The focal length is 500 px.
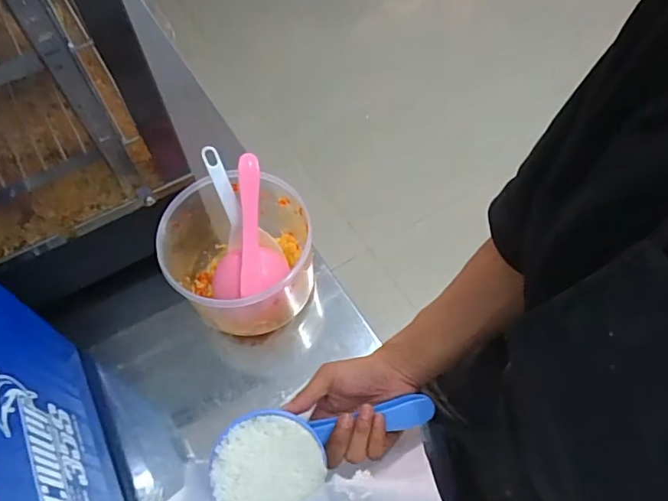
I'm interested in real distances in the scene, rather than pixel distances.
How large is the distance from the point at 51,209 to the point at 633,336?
0.556m

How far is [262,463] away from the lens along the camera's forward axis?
16.79 inches

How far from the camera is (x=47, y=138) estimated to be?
590 millimetres

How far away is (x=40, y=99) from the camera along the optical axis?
620 millimetres

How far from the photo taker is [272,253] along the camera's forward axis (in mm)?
614

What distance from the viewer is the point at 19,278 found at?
21.94 inches

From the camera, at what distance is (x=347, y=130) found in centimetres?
169.5

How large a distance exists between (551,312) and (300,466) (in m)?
0.261

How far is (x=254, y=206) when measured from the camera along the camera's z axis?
1.971 ft

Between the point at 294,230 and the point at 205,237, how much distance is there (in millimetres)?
125

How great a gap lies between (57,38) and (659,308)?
1.566 feet

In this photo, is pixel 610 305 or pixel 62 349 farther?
pixel 62 349

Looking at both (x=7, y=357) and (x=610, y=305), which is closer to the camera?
(x=610, y=305)

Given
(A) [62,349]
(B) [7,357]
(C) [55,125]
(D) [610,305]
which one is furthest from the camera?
(C) [55,125]

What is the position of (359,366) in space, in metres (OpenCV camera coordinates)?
(0.025, 0.114, 0.488)

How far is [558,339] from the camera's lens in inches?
10.53

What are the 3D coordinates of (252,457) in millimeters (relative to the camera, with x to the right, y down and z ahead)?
(-70, 176, 427)

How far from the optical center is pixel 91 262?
596 millimetres

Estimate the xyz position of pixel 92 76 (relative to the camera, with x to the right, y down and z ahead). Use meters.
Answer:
(-0.230, -0.166, 0.474)

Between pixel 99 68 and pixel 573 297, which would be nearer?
pixel 573 297

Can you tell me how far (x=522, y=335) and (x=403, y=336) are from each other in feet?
0.713

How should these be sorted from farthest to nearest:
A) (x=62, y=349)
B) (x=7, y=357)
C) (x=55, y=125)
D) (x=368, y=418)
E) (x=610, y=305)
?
(x=55, y=125)
(x=62, y=349)
(x=368, y=418)
(x=7, y=357)
(x=610, y=305)
